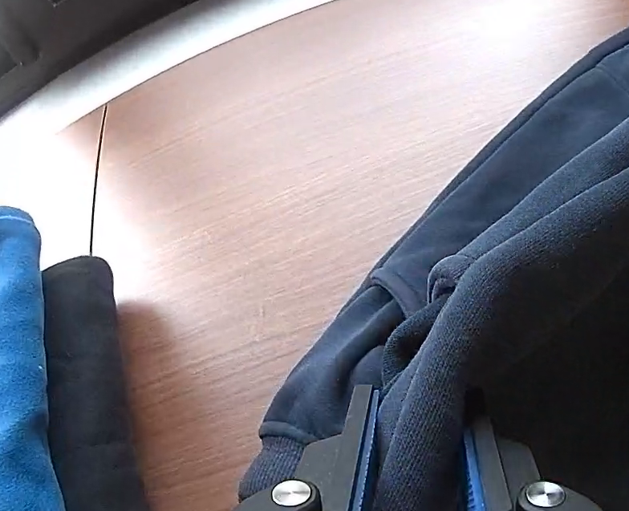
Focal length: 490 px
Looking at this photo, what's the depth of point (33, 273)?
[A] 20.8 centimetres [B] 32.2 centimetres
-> A
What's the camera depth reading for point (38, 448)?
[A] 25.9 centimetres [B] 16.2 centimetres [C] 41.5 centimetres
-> B
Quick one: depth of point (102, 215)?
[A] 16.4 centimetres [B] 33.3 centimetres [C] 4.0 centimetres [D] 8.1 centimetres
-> B
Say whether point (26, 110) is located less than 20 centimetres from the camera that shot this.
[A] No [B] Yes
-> A
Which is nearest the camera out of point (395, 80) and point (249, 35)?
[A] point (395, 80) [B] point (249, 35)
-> A
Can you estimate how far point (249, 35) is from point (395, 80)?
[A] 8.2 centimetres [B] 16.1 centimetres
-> B
